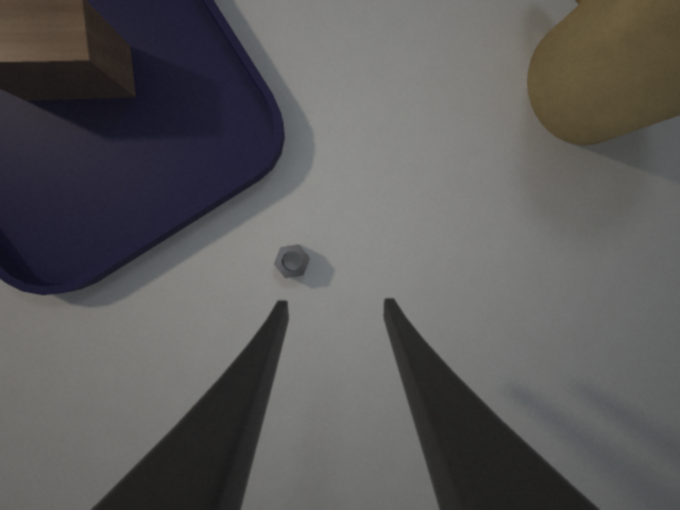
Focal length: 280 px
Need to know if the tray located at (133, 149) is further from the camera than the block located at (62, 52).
Yes.
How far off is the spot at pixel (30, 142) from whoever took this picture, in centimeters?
16.4 cm.
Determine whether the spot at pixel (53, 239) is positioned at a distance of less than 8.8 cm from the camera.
No.
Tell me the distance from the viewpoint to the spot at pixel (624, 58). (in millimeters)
134 mm.
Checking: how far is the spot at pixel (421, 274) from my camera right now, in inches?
7.5 in.
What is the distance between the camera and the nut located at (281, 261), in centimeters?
17.2 cm.
